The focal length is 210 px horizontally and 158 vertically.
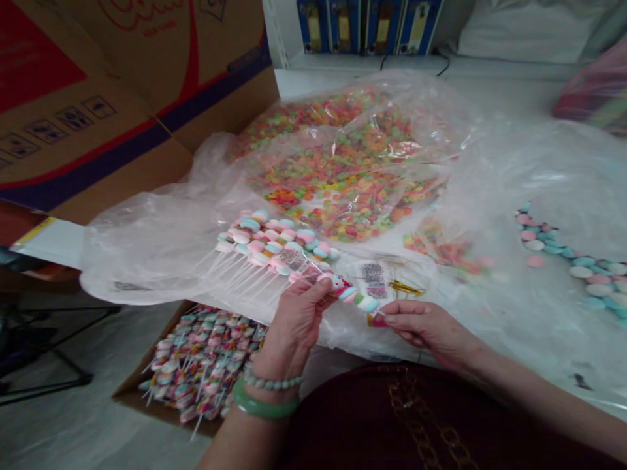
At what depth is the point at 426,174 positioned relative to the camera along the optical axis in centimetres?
40.9

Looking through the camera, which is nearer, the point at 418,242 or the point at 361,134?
the point at 418,242

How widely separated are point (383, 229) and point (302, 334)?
0.28m

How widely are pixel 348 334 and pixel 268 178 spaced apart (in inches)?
17.10

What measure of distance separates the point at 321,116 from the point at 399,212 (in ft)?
1.06

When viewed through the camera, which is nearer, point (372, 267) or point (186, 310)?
point (372, 267)

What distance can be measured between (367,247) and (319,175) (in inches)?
10.04

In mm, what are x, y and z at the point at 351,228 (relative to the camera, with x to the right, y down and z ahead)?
(76, -17, 405)

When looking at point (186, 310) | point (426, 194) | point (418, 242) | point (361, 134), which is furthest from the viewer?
point (186, 310)

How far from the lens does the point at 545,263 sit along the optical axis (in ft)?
1.04

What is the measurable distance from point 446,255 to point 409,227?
0.11 metres

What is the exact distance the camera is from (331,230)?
0.41 m

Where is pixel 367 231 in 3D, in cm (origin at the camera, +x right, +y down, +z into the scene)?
(10.4, -0.8, 39.5)

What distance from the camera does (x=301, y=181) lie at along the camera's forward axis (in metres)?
0.49

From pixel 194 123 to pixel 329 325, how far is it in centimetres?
60.8

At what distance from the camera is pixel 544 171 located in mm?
232

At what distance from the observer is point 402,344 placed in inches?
11.66

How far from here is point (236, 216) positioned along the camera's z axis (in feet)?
1.53

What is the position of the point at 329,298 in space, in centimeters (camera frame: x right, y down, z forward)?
(2.5, 12.9, 32.0)

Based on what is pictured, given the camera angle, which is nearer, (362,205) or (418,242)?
(418,242)

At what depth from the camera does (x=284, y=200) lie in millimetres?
473

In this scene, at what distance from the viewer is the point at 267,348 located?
0.796 feet

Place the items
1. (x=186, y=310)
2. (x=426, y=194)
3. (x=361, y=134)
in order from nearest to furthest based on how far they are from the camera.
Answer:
1. (x=426, y=194)
2. (x=361, y=134)
3. (x=186, y=310)
